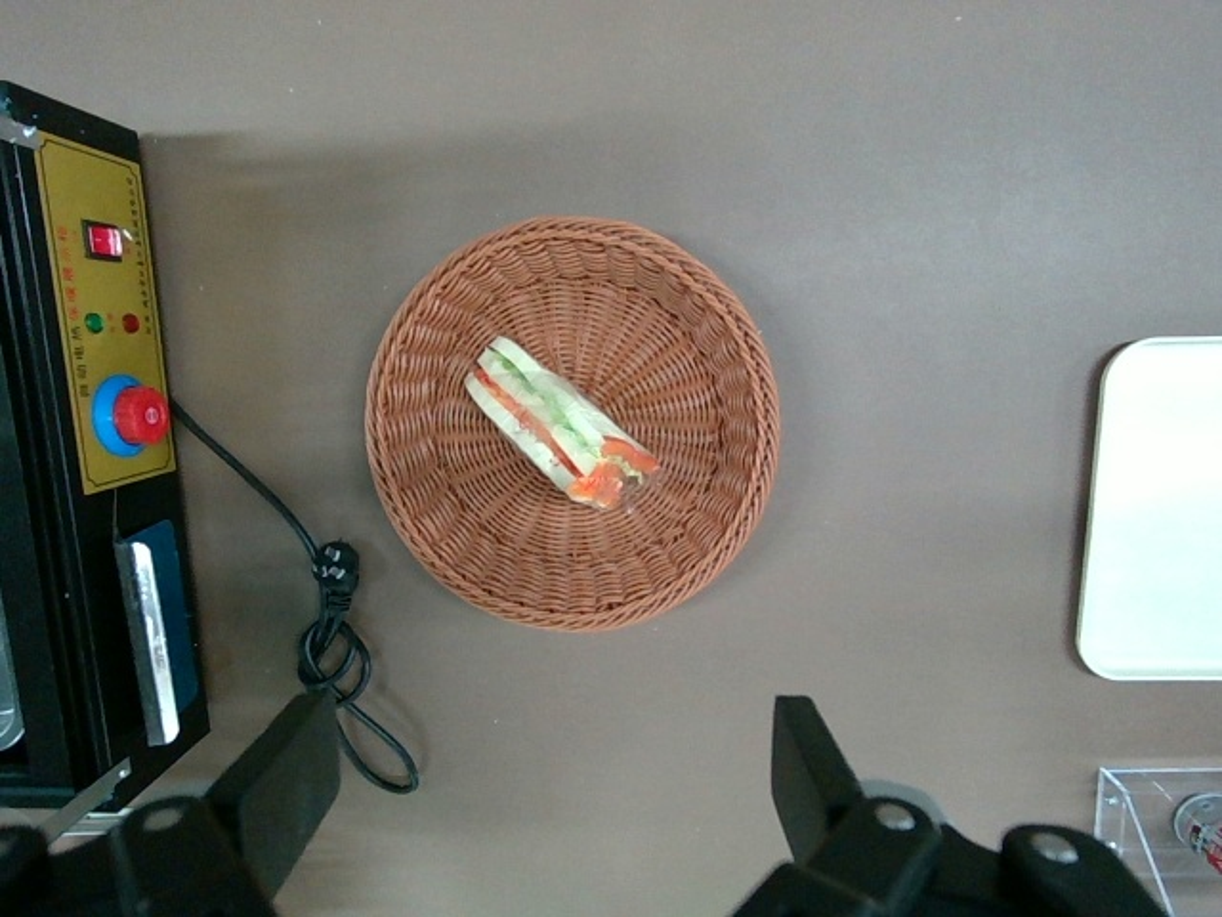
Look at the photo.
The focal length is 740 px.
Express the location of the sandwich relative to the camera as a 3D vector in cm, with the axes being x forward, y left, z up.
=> (46.5, 3.5, 2.7)
